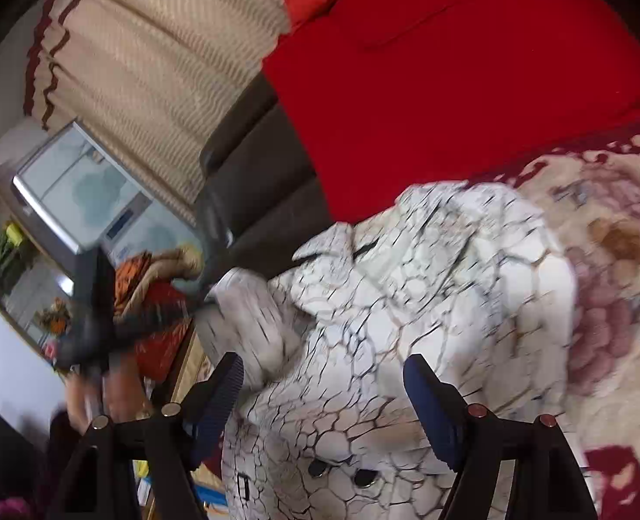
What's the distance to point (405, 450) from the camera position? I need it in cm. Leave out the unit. 15.1
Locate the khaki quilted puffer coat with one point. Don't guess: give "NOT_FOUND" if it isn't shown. NOT_FOUND
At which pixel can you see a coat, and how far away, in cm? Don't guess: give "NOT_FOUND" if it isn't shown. (445, 290), 21.2 centimeters
